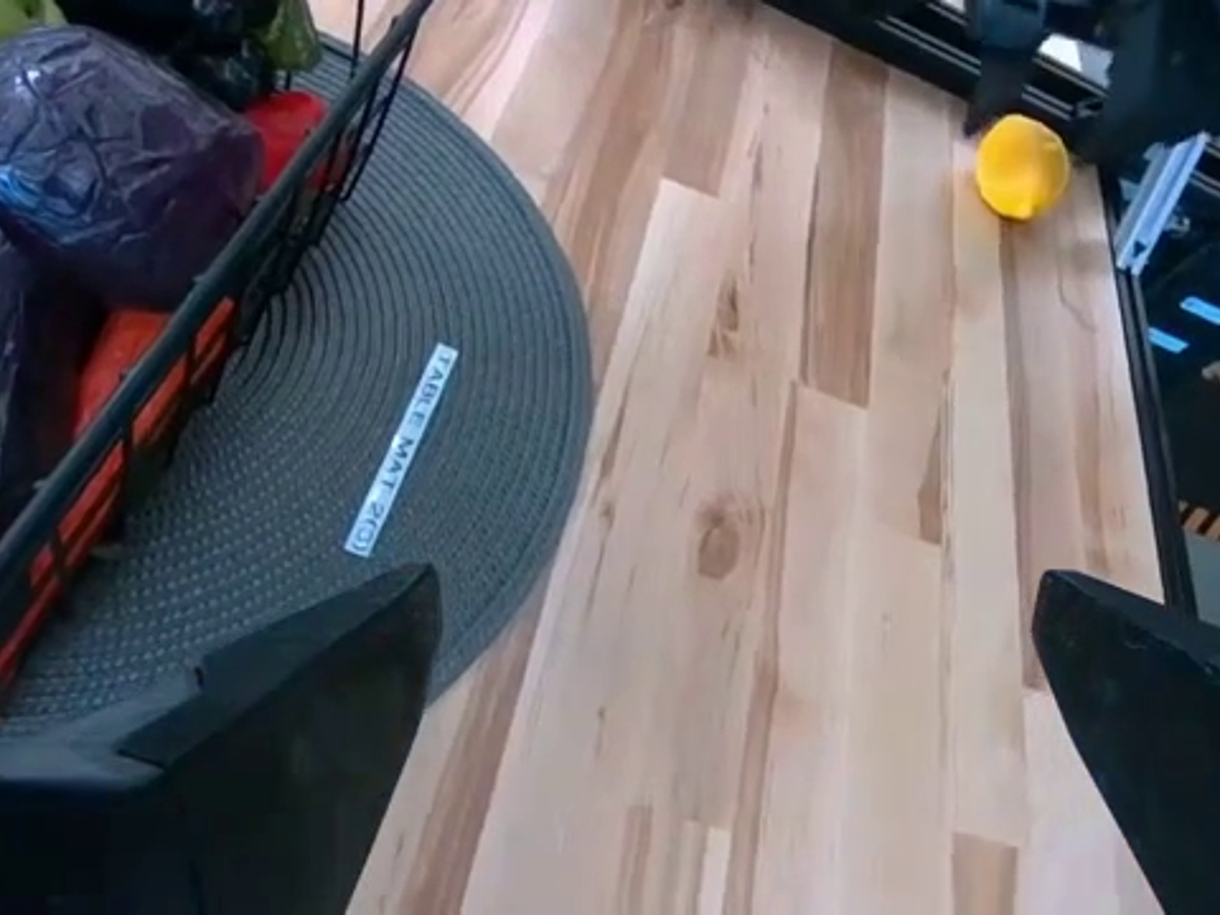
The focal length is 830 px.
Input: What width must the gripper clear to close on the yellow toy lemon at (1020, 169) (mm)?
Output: 59 millimeters
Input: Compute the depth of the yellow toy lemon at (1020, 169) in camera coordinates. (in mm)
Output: 514 millimeters
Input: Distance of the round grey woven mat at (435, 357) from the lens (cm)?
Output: 33.9 centimeters
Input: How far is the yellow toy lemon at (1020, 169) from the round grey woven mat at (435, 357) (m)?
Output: 0.387 meters
